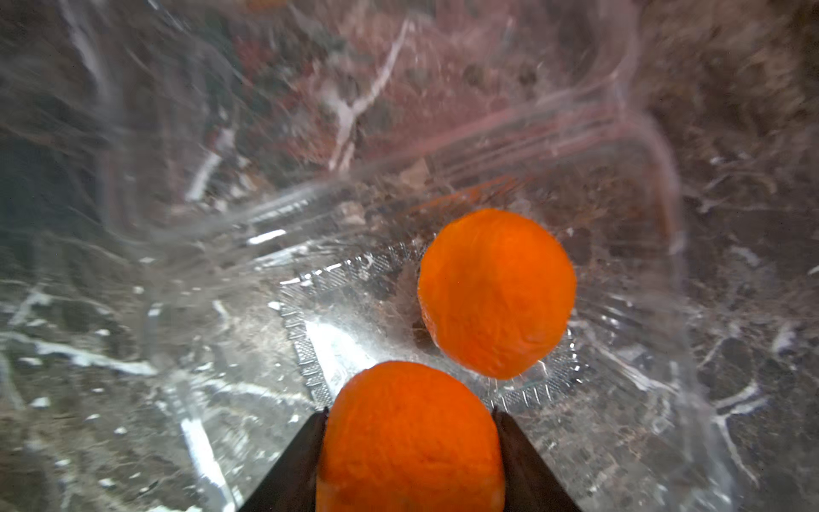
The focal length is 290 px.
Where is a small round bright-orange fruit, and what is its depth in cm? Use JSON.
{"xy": [410, 449], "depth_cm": 6.9}
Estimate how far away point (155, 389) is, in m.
0.156
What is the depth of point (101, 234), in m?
0.144
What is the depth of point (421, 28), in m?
0.128
